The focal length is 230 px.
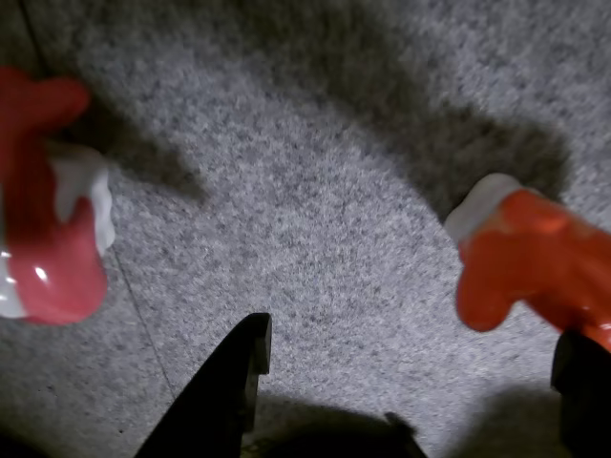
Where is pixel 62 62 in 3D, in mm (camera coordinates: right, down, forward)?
(-117, -83, 113)

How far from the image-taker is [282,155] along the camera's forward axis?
13.3 cm

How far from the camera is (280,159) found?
13.4 cm

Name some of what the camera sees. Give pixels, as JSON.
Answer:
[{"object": "worktop", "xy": [315, 191]}]

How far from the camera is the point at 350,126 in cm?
12.8

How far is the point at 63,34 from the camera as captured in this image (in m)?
0.108

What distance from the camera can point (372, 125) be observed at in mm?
128

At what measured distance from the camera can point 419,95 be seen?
0.400 feet

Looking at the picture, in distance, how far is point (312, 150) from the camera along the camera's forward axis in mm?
132

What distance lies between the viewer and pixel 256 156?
0.438 feet
